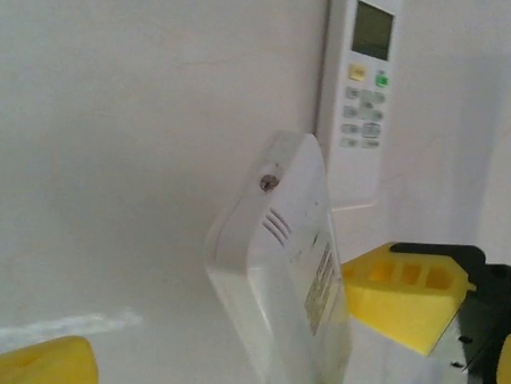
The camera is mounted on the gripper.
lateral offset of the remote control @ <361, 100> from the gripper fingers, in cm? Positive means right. 3.8
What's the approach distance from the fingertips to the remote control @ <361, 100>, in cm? 18.4
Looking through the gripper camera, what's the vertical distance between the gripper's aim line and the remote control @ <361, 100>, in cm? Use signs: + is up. 0.7
